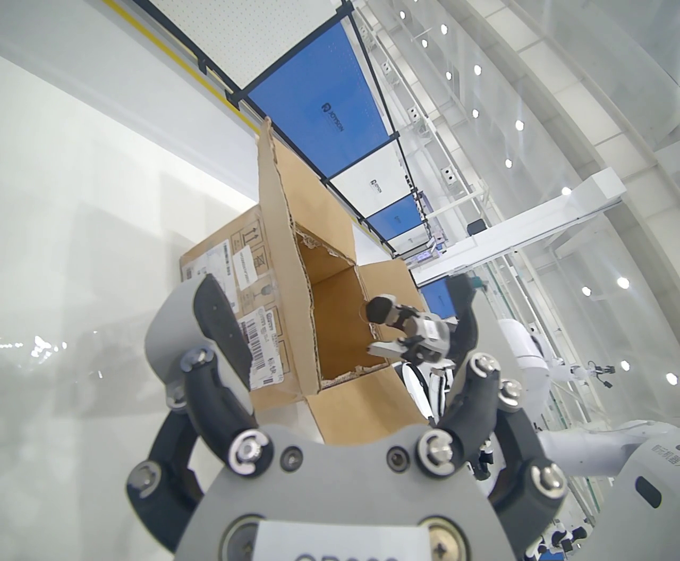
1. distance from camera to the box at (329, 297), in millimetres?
579 millimetres.
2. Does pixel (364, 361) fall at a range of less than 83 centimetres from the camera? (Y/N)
Y.
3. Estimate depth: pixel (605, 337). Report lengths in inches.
182.2 inches.
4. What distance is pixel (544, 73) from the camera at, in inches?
163.5 inches.
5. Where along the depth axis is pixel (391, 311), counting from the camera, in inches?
15.6 inches.
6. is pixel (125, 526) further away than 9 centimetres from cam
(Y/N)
Y.
